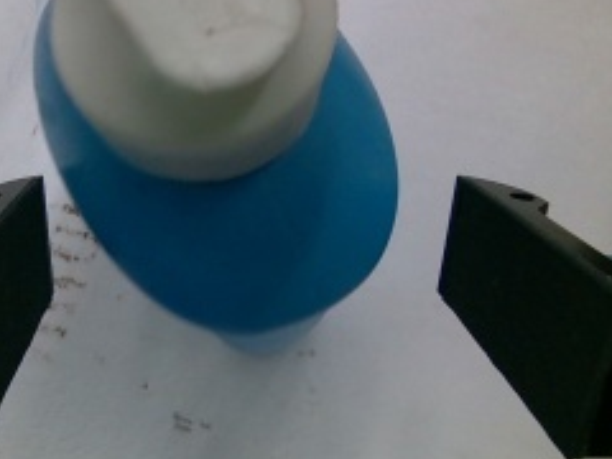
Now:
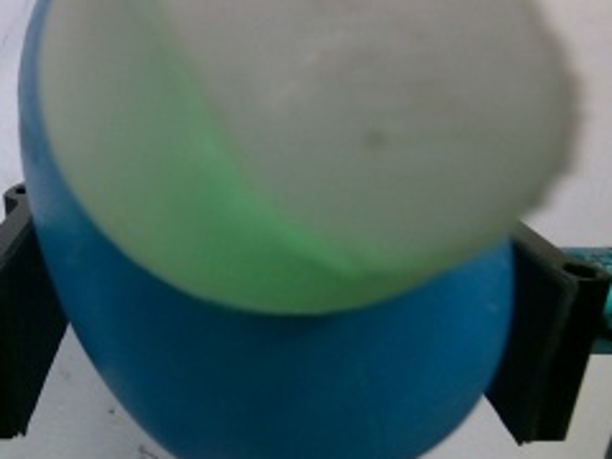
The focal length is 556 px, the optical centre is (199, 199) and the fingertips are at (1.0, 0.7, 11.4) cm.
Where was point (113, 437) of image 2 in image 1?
[148, 409]
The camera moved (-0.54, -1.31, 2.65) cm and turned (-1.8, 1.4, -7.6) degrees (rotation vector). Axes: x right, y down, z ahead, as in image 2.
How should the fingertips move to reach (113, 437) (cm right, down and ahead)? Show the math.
In image 1: (148, 409)
Lens distortion: small
Corrected for the turn = (148, 409) rotated by (1.8, -1.4, 7.6) degrees = (109, 381)
Parallax in y = 381 − 437 = -56 px
Pixels from centre = 381 − 199 = 182 px
Depth = (focal length × move down − pixels from centre × move ahead) ÷ parallax = (556 × (-1.31) − 182 × 2.65) ÷ (-56) = (-728.36 − 482.3) ÷ (-56) = -1210.66 ÷ (-56) = 21.6 cm
Right of the camera = (x − centre x) × depth ÷ focal length = (113 − 199) × 21.6 ÷ 556 = -3.3 cm
Down from the camera = (y − centre y) × depth ÷ focal length = (437 − 199) × 21.6 ÷ 556 = 9.2 cm
From the fingertips = (right, down, depth) − fingertips = (-3.3, 9.2, 21.6) − (1.0, 0.7, 11.4) = (-4.3, 8.5, 10.2) cm
Would closing now pinch that exact spot? no
